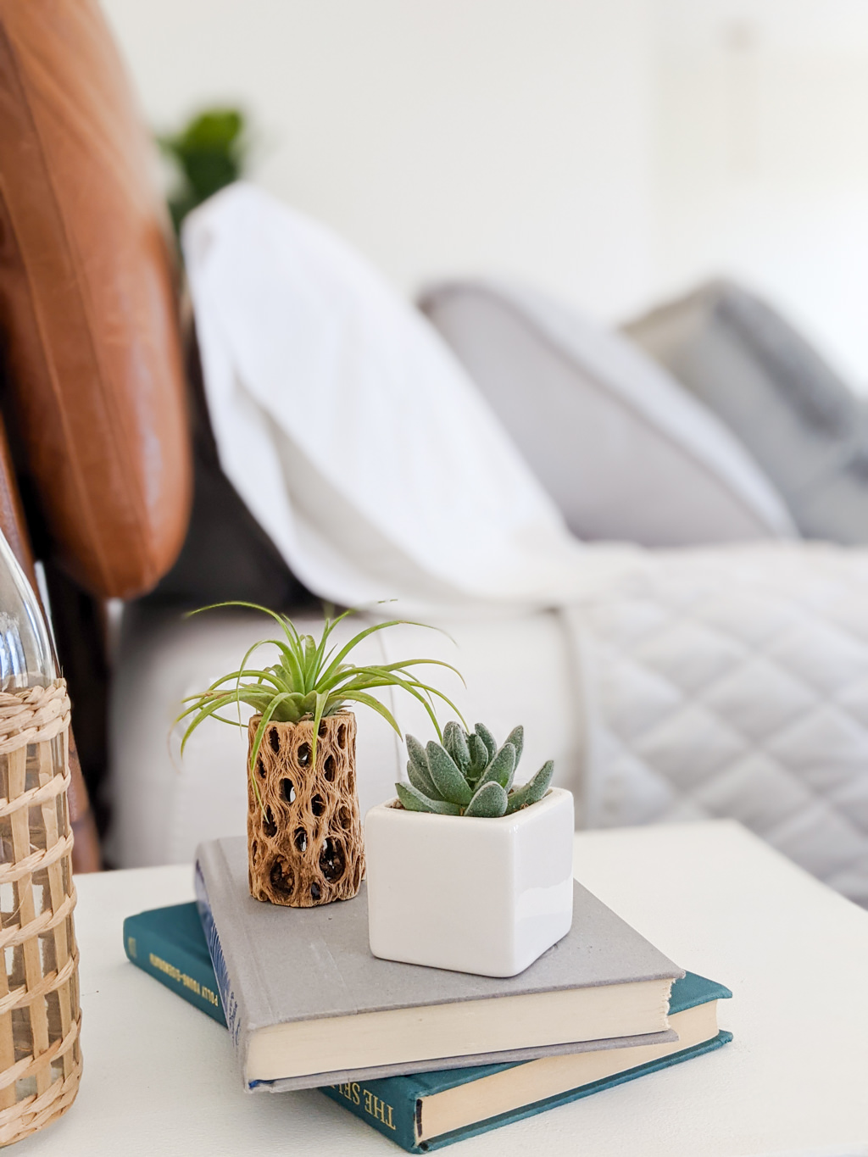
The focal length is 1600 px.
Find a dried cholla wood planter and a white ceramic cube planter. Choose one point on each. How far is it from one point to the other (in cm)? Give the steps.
Dried cholla wood planter: at (306, 814), depth ≈ 65.1 cm
White ceramic cube planter: at (469, 885), depth ≈ 58.7 cm
Offset across the image ≈ 6.7 cm
Depth offset = 65.1 - 58.7 = 6.4 cm
Distance = √(offset across the image² + depth offset²) = √(6.7² + 6.4²) = 9.3 cm
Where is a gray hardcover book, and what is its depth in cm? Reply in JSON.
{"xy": [411, 1007], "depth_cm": 56.8}
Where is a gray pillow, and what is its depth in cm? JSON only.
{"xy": [604, 424], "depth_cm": 145.8}
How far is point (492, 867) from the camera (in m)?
0.58
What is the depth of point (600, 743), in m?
1.02
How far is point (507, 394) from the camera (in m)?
1.50
